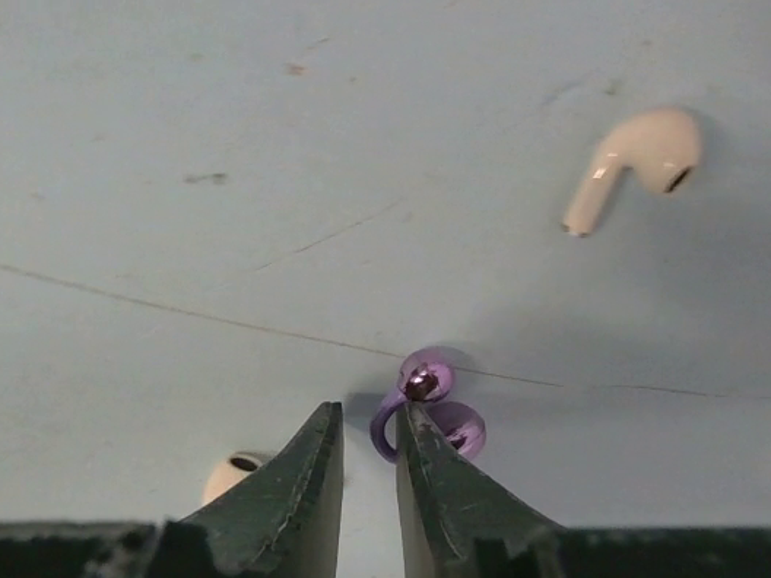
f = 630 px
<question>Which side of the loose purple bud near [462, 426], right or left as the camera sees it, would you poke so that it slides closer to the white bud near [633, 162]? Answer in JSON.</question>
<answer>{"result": "left"}</answer>
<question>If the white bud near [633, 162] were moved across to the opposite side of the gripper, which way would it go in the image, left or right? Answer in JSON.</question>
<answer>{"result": "left"}</answer>
